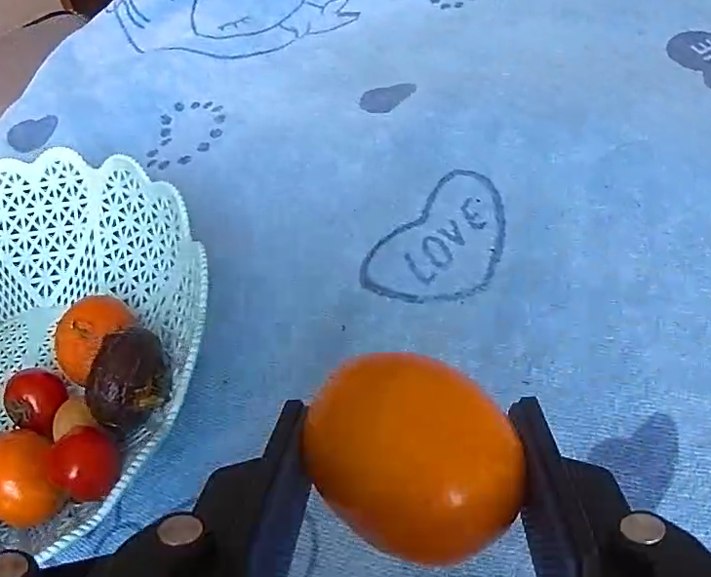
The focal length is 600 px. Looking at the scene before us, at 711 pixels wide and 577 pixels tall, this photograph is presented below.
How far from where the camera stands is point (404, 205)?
0.922 feet

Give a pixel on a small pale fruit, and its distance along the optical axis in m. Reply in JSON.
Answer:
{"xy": [74, 415], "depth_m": 0.212}

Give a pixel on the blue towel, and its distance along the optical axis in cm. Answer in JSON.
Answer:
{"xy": [612, 163], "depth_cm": 27.2}

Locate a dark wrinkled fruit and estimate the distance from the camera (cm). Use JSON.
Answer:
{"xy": [130, 364], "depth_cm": 19.9}

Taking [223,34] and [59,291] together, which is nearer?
[59,291]

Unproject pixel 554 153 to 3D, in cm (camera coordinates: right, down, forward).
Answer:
(9.9, -6.8, 28.4)

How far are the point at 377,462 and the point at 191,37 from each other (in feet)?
1.282

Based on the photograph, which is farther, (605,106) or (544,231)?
(605,106)

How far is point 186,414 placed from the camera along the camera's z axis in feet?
0.751

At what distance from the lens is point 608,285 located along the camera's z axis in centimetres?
22.8

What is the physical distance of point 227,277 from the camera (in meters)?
0.274

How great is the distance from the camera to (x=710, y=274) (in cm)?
21.8

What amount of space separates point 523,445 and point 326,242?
18.4 cm

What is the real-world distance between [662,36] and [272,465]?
0.382 meters

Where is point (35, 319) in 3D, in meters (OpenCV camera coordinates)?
(-0.163, 0.017, 0.275)

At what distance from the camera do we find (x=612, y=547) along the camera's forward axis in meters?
0.073

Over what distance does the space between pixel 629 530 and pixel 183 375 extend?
0.478 feet

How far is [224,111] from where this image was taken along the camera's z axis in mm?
364

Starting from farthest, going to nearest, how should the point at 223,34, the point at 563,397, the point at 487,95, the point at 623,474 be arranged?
the point at 223,34 → the point at 487,95 → the point at 563,397 → the point at 623,474

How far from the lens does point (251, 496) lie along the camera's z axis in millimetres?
91
